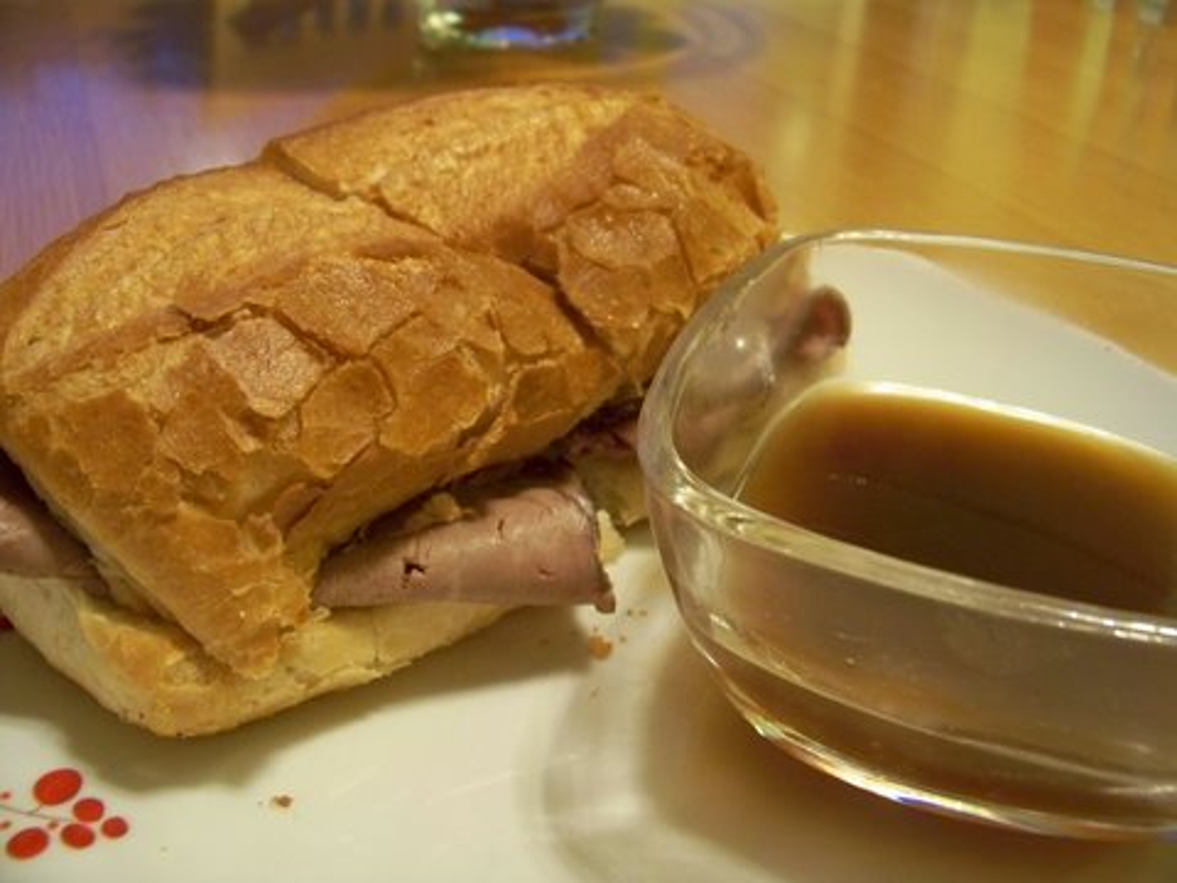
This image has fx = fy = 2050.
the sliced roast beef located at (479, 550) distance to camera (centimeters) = 38.0
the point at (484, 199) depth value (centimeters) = 40.5
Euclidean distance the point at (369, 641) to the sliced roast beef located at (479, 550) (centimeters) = 2.6
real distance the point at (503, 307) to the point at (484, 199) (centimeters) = 2.7
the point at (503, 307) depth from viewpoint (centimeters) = 39.0
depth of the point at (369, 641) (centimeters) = 37.6
